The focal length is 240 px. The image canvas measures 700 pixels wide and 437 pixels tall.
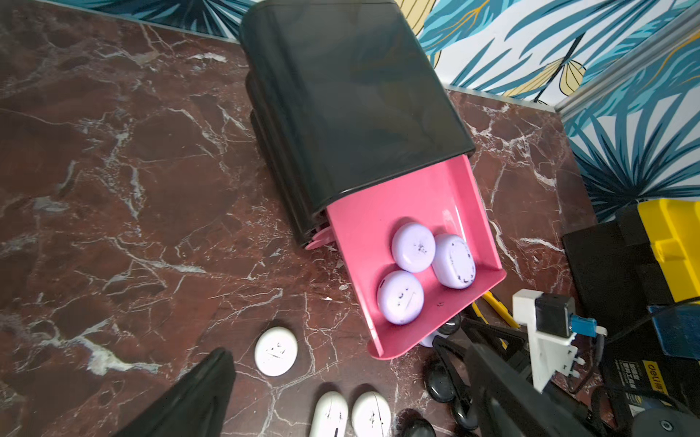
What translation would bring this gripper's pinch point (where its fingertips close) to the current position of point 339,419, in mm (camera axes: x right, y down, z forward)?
(-11, 170, 189)

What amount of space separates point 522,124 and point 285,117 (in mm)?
620

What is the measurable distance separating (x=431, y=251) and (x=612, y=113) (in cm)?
71.0

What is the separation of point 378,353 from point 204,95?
419 mm

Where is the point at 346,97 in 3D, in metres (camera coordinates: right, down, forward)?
(-0.003, -0.102, 0.222)

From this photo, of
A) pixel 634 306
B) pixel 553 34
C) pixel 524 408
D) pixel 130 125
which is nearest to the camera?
pixel 524 408

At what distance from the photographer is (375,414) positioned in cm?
29.9

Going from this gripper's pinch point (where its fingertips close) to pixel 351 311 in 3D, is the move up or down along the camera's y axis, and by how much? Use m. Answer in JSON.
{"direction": "down", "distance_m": 0.075}

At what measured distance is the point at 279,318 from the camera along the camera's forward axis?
0.320 m

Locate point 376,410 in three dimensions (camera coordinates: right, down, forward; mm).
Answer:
(33, 222, 301)

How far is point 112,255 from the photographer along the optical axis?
0.289 metres

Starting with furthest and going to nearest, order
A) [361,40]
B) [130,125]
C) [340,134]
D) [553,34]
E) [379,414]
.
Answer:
[553,34] → [130,125] → [379,414] → [361,40] → [340,134]

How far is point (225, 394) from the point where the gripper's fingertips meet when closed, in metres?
0.048

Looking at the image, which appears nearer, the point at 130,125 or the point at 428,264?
the point at 428,264

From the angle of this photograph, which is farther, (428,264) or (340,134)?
(428,264)

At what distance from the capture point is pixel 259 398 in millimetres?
288

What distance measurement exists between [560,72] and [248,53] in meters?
0.721

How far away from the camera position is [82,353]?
0.844ft

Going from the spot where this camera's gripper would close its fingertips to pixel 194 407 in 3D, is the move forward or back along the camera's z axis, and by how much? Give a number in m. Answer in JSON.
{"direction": "back", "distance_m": 0.022}

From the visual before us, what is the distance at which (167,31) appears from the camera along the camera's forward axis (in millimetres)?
398

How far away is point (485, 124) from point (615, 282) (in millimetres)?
362

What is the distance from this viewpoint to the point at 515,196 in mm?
514

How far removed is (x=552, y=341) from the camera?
0.237m

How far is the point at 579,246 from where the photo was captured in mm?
478

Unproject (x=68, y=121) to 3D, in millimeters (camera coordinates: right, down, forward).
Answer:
(-365, -117, 318)

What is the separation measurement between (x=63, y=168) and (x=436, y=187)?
1.498 feet

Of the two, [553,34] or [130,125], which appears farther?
[553,34]
